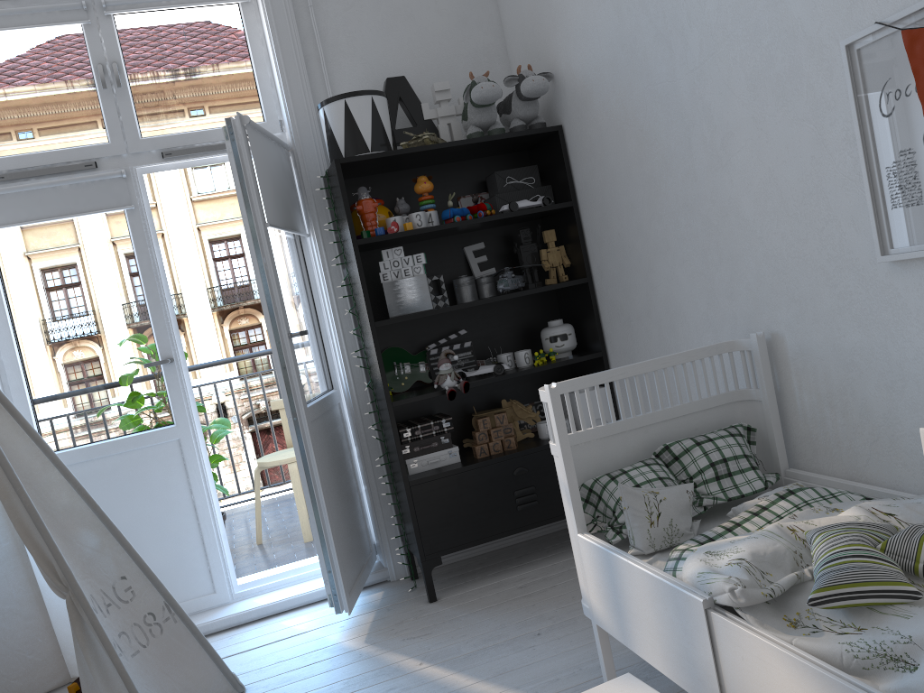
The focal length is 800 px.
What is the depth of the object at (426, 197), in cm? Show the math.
Edge pixels: (421, 175), (430, 226)
Physical span: about 19.9 cm
Apparent span = sqrt((430 - 421)^2 + (226 - 175)^2) = 52 px
Depth = focal length * physical span / apparent span = 800 * 19.9 / 52 = 306.2 cm
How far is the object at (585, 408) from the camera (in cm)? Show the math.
Edge pixels: (564, 413), (611, 402)
Physical span: about 20.1 cm
Apparent span = sqrt((611 - 564)^2 + (413 - 402)^2) = 48 px
Depth = focal length * physical span / apparent span = 800 * 20.1 / 48 = 335.0 cm
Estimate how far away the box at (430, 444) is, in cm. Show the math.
Edge pixels: (402, 452), (451, 438)
Physical span: about 20.4 cm
Apparent span = sqrt((451 - 402)^2 + (452 - 438)^2) = 51 px
Depth = focal length * physical span / apparent span = 800 * 20.4 / 51 = 320.0 cm
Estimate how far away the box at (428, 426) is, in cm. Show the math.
Edge pixels: (398, 434), (452, 420)
Physical span: about 21.9 cm
Apparent span = sqrt((452 - 398)^2 + (434 - 420)^2) = 56 px
Depth = focal length * physical span / apparent span = 800 * 21.9 / 56 = 312.9 cm
